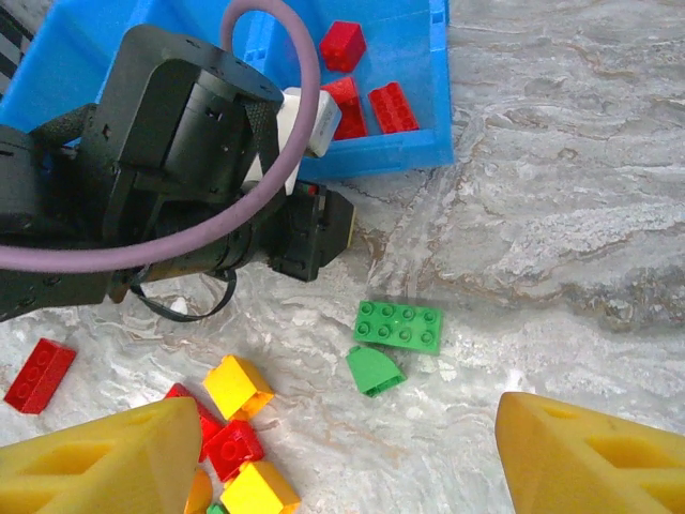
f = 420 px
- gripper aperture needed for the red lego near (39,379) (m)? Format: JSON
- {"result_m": 0.036}
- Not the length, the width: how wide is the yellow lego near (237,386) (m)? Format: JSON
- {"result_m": 0.040}
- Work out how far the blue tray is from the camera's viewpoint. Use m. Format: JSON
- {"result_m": 0.492}
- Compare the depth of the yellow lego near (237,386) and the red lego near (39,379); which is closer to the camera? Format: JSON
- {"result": "yellow lego"}
